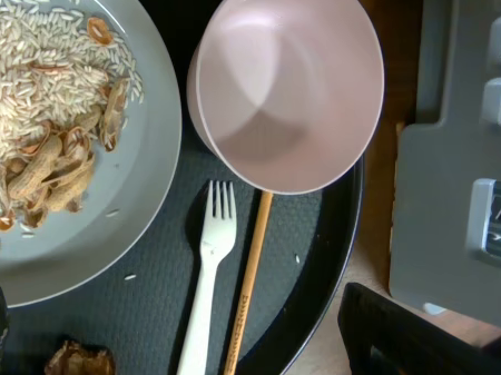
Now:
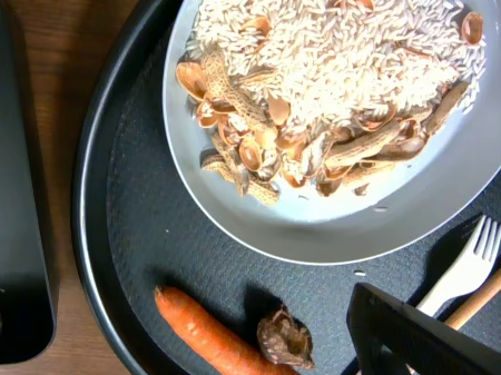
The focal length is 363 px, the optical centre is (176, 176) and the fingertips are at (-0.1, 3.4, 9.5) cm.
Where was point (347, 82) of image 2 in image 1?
out of view
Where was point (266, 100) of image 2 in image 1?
out of view
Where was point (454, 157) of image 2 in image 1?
[151, 143]
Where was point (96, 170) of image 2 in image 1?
out of view
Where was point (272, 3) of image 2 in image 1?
out of view
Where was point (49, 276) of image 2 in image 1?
out of view
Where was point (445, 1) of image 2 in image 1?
[63, 14]
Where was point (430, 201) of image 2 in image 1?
[147, 190]
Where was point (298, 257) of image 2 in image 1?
[55, 290]
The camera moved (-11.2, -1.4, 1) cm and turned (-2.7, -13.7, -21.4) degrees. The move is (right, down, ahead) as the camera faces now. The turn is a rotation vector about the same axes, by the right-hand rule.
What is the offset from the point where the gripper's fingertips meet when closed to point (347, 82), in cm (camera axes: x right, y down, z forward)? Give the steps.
In image 1: out of view, so can't triangulate
Depth by eye ~ 17.4 cm
Right of the camera = (x - centre x) * depth / focal length = (347 - 176) * 17.4 / 363 = 8.2 cm
Down from the camera = (y - centre y) * depth / focal length = (82 - 176) * 17.4 / 363 = -4.5 cm
From the fingertips = (right, down, depth) - fingertips = (8.2, -4.5, 17.4) - (-0.1, 3.4, 9.5) = (8.3, -7.9, 7.9) cm
Between the fingers? no
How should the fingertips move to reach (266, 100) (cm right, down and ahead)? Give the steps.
In image 1: out of view, so can't triangulate
Depth by eye ~ 17.8 cm
Right of the camera = (x - centre x) * depth / focal length = (266 - 176) * 17.8 / 363 = 4.4 cm
Down from the camera = (y - centre y) * depth / focal length = (100 - 176) * 17.8 / 363 = -3.7 cm
From the fingertips = (right, down, depth) - fingertips = (4.4, -3.7, 17.8) - (-0.1, 3.4, 9.5) = (4.5, -7.1, 8.3) cm
Between the fingers? no
